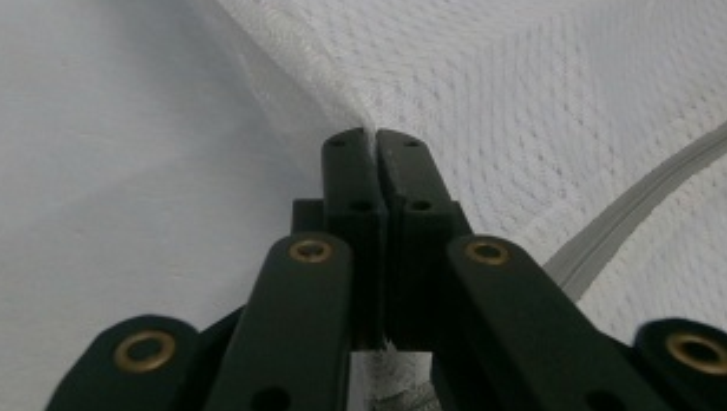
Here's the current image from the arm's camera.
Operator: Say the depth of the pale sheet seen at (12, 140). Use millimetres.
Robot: 110 mm
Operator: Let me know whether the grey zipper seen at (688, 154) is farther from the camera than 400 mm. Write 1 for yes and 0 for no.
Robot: 0
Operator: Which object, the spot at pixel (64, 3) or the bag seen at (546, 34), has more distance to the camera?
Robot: The bag seen at (546, 34)
